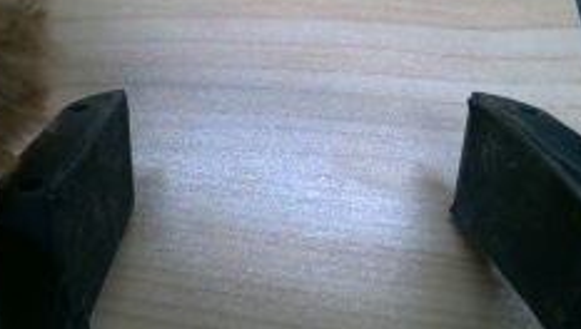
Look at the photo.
Prompt: Which is closer: the spot at pixel 370,300, the spot at pixel 297,6?
Response: spot at pixel 370,300

Prompt: From the camera, how far is the spot at pixel 288,240? Measure in cm. Digits only.
Response: 10.6

Prompt: Camera distance of the spot at pixel 442,143? Measure in cm. Digits only.
Response: 11.6

Prompt: Depth of the spot at pixel 295,255 from the viewer? Measure in cm. Digits only.
Response: 10.4

Prompt: Report the depth value at the spot at pixel 312,275. Measure in cm. Digits only.
Response: 10.3

Prompt: Distance of the spot at pixel 288,240 relative to the spot at pixel 297,6? Measure in cm. Digits only.
Response: 5.7

